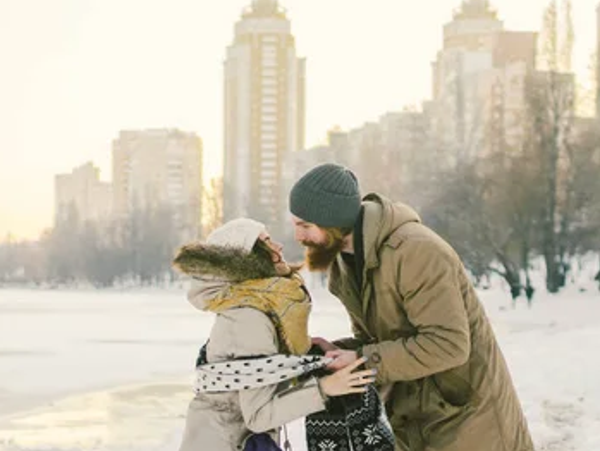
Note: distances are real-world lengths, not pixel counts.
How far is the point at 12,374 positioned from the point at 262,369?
17.3 meters

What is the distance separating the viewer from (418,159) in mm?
66682

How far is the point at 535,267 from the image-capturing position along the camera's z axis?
6093 centimetres

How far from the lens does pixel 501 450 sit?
3.55m

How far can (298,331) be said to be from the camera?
3.37 m

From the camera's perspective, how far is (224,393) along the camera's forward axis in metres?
3.35

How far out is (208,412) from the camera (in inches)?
134

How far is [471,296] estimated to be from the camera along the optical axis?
3.57 m

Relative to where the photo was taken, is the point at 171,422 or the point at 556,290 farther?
the point at 556,290

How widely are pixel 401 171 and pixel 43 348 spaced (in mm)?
51280

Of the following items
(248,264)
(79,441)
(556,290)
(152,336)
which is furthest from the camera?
(556,290)

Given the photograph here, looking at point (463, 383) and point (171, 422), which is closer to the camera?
point (463, 383)

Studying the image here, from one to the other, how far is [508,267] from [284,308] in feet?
126

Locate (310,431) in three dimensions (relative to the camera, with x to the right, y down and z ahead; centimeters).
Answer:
(4, 71, 349)

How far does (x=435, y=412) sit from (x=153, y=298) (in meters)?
72.6

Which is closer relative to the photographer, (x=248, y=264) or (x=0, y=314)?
(x=248, y=264)

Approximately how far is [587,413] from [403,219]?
27.6ft

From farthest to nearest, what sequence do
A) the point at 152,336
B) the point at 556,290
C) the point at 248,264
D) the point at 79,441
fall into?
the point at 556,290 > the point at 152,336 > the point at 79,441 > the point at 248,264

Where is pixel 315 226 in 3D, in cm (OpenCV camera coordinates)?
(5, 0, 353)

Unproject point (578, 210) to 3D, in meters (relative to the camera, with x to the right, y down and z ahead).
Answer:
(12.23, -0.64, 44.51)

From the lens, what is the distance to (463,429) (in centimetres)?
353

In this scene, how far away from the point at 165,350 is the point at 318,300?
34311 millimetres

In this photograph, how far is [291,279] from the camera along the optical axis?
11.2ft
